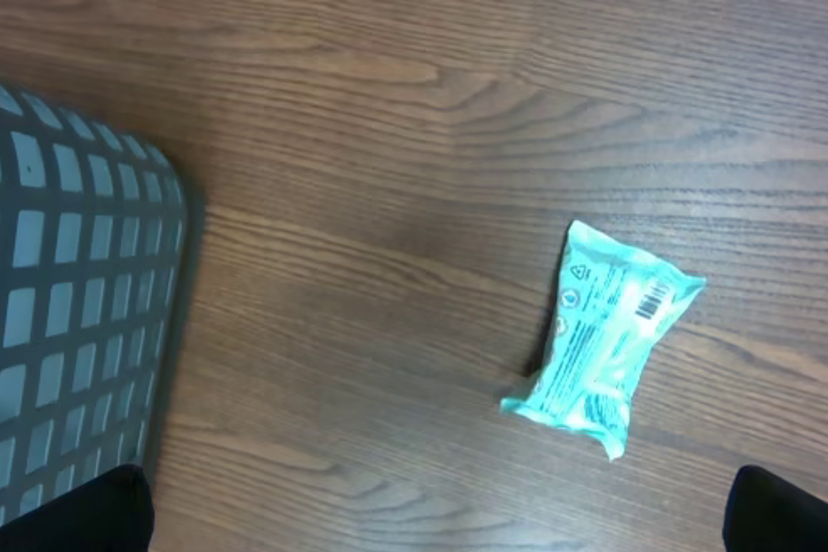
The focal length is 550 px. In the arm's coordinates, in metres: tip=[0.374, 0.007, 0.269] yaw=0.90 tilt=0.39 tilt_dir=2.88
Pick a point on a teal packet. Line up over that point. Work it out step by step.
Teal packet: at (625, 293)
Spot straight below the gripper: (493, 316)
Gap right in the picture ≈ 0.079 m
Gap up in the picture ≈ 0.019 m
Picture right, in the arm's axes = (cos(yaw), sin(yaw)) = (cos(0.90), sin(0.90)) = (0.622, 0.783)
Picture up, in the arm's axes = (-sin(yaw), cos(yaw)) = (-0.783, 0.622)
Move = gap right × picture right + gap up × picture up = 0.079 × (0.622, 0.783) + 0.019 × (-0.783, 0.622) = (0.034, 0.074) m
Target = tip + move = (0.374, 0.007) + (0.034, 0.074) = (0.408, 0.081) m
Distance to move = √(0.034² + 0.074²) = 0.081 m
Lined up already (within 0.02 m)? 0.081 ≥ 0.02, so no
